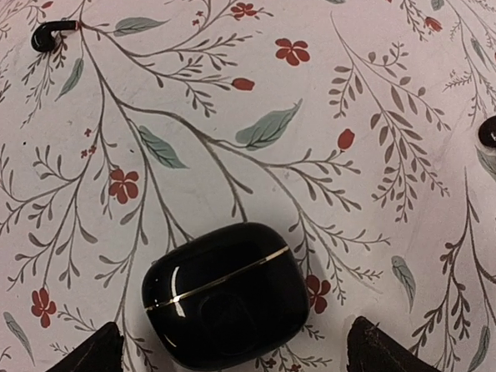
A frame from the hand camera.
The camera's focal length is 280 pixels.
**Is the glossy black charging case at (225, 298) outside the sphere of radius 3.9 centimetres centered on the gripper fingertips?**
No.

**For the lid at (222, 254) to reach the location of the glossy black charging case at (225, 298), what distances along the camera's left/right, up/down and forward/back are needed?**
Right 0.1 centimetres; down 1.2 centimetres; back 0.5 centimetres.

